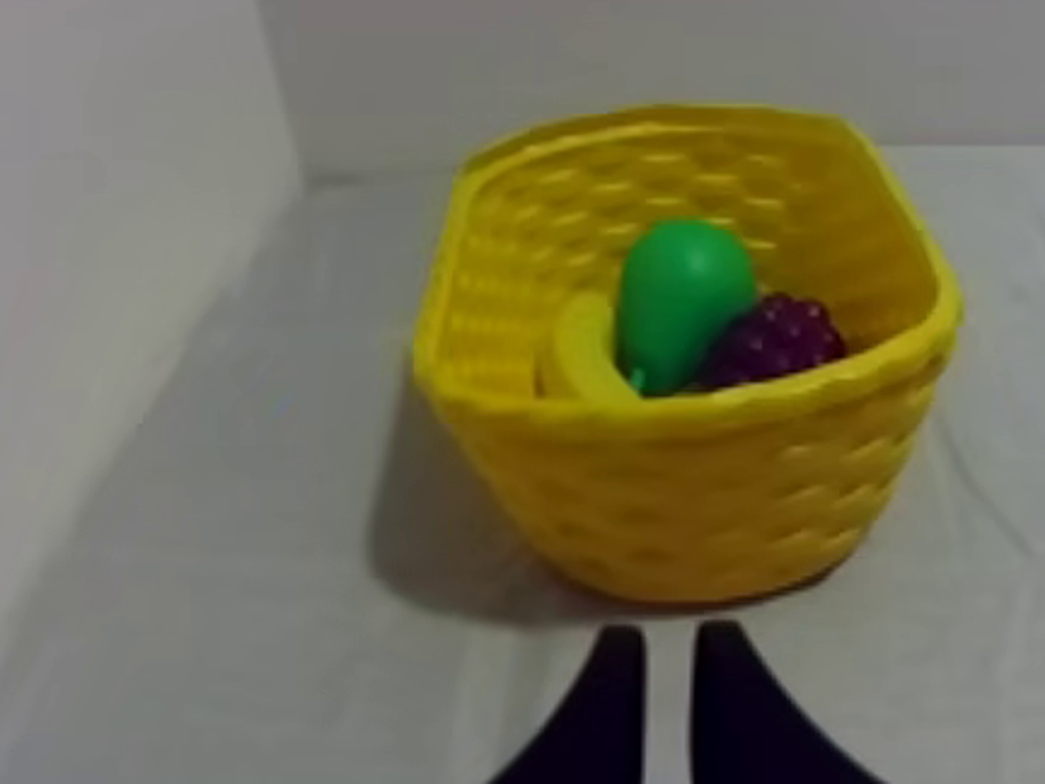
Give your best guess for how wide the yellow basket is.
Answer: 17.0 cm
How distant is the banana at (579,354) from the green pear at (680,298)?
Answer: 5.0 cm
